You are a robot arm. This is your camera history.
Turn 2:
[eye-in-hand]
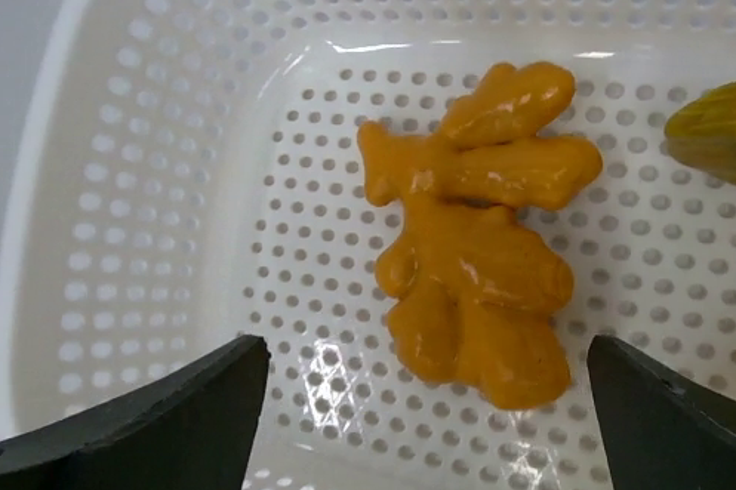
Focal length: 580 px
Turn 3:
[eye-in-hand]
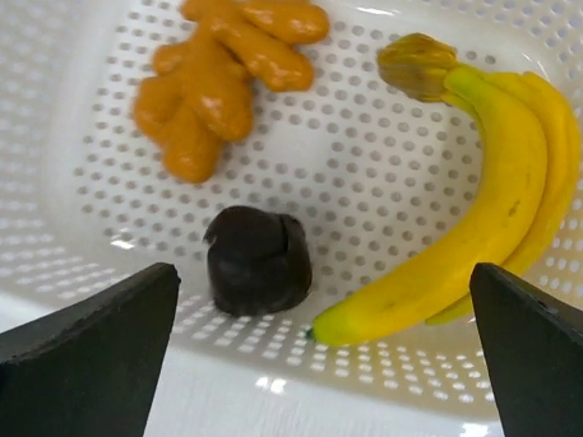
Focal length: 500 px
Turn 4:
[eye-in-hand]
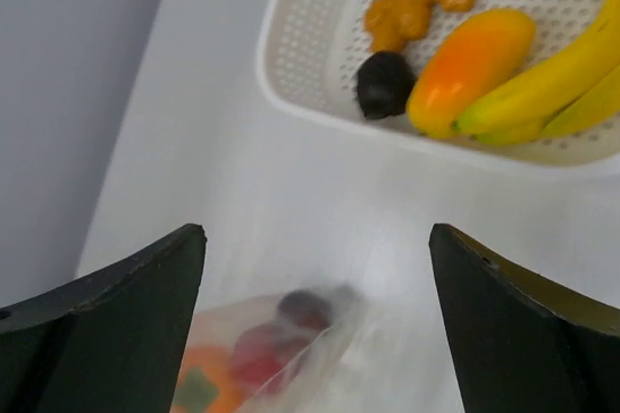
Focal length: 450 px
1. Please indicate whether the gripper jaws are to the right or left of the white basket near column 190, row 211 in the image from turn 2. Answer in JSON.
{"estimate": "right"}
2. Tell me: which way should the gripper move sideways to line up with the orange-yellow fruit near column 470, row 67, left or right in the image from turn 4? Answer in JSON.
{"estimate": "right"}
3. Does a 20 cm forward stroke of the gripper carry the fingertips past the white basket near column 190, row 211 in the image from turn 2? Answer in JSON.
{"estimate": true}
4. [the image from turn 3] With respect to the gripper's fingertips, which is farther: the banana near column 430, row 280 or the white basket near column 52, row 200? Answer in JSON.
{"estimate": "white basket"}
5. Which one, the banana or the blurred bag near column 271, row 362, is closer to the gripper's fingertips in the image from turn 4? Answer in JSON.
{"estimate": "banana"}
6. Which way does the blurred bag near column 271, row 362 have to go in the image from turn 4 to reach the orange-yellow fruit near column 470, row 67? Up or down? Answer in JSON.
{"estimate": "up"}
